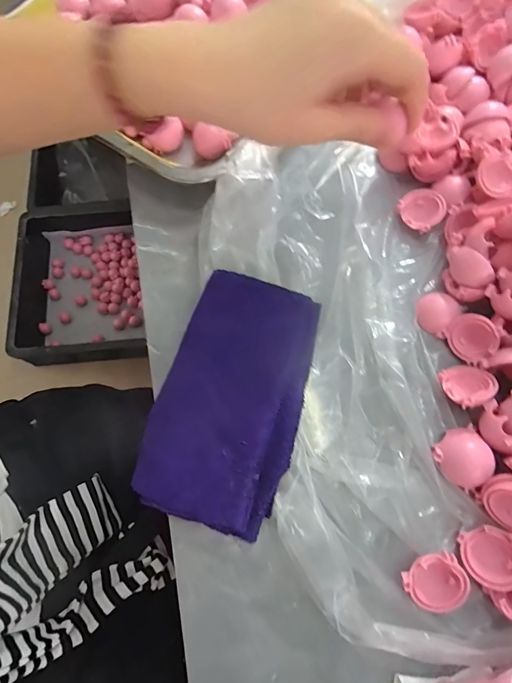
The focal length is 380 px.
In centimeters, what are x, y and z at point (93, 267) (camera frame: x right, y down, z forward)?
(-47.0, -21.3, 110.3)

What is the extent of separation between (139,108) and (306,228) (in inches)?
5.32

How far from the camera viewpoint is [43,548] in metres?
0.296

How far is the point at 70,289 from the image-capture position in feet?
3.553

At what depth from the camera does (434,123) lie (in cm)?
28.6

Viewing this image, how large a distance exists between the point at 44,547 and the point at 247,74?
1.144 feet

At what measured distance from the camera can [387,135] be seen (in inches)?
8.59

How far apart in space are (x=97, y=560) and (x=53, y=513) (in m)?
0.056

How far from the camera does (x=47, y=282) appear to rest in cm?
107.4

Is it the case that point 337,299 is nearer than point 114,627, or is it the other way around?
point 337,299

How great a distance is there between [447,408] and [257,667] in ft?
0.601

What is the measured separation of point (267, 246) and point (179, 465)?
6.18 inches

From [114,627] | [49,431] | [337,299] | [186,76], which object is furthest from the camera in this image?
[49,431]

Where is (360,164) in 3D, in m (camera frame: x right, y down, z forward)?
(0.084, -0.142, 0.305)

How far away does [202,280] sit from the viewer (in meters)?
0.268

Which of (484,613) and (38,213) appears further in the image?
(38,213)

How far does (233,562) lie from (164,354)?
132mm

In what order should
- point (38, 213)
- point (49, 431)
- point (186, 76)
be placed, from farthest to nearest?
point (38, 213) > point (49, 431) > point (186, 76)

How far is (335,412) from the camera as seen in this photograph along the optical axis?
24.0 cm

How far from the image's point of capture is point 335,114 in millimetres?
199

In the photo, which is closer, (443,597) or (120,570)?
(443,597)

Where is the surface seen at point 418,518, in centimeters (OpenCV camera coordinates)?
(9.3, 10.2, 21.9)

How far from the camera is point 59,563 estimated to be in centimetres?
30.2
